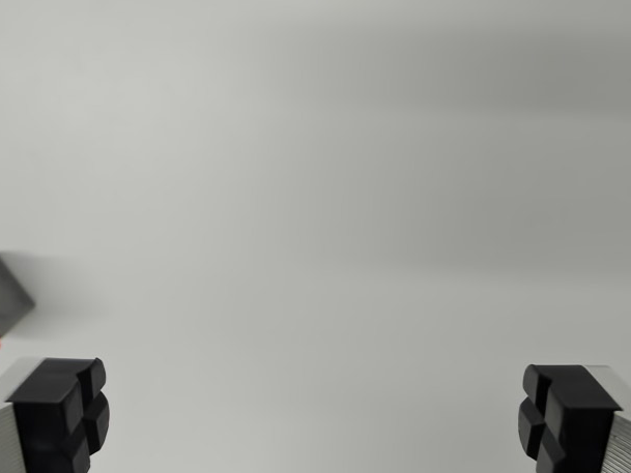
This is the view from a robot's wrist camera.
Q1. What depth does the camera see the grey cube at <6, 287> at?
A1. ~42.2 centimeters.

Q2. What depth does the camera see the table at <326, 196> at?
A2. ~41.0 centimeters.

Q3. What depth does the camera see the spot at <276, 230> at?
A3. ~41.9 centimeters.

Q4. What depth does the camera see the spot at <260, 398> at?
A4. ~47.1 centimeters.

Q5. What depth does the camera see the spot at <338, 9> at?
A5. ~36.7 centimeters.

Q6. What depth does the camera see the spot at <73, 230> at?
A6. ~42.0 centimeters.

